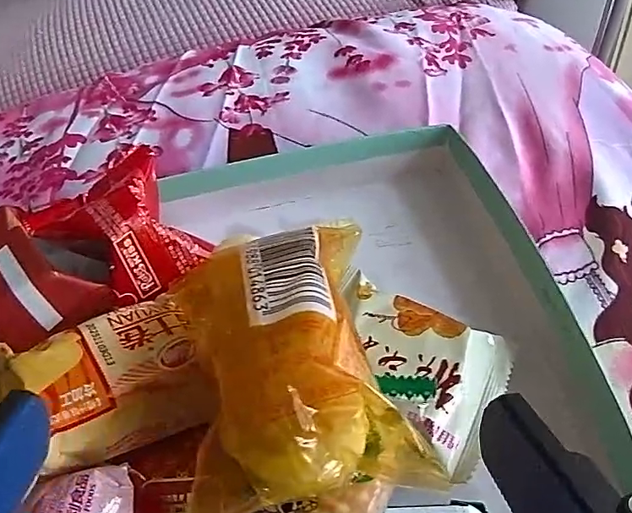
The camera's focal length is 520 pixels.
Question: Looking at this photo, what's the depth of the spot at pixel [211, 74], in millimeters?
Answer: 342 millimeters

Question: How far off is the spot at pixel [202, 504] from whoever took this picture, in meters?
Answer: 0.138 meters

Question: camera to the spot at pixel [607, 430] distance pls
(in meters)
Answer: 0.168 meters

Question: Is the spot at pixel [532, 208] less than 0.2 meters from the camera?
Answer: nope

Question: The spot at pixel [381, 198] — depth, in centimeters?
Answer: 26.4 centimeters

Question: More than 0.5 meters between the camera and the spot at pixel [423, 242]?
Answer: nope

